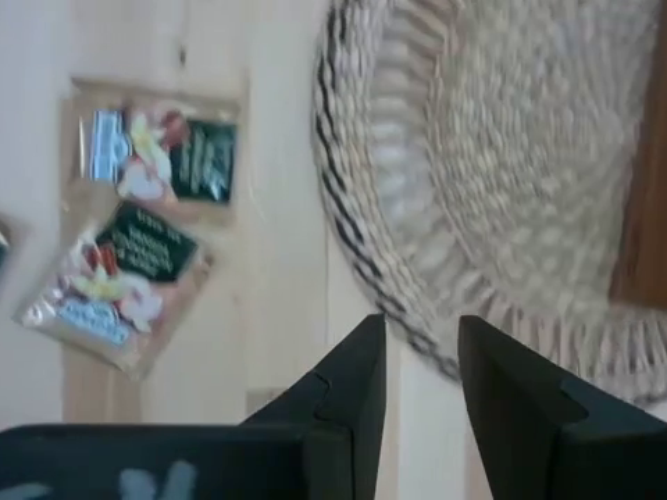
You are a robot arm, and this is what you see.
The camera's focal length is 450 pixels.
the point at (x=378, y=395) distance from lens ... 81 mm
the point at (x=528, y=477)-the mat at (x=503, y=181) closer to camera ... the point at (x=528, y=477)
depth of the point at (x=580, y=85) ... 267 mm
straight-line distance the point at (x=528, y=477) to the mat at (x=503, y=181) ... 224 mm
